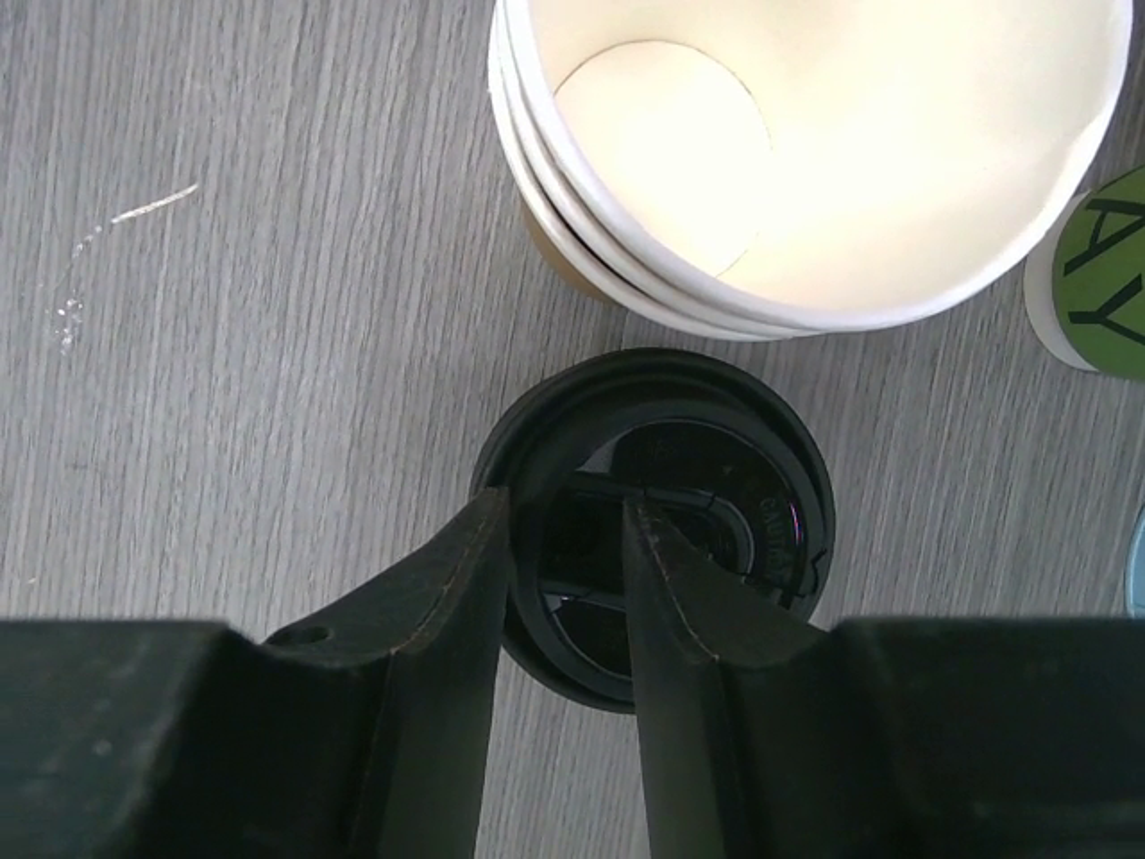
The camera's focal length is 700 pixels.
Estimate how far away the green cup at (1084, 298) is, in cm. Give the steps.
True size: about 5.3 cm
Opposite edges: (1084, 197), (1084, 369)
Size in pixels = 369 - 197 = 172 px
Distance = focal length * true size / size in pixels = 700 * 5.3 / 172 = 21.6 cm
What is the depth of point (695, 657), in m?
0.065
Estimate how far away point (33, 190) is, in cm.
18.1
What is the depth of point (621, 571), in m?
0.154
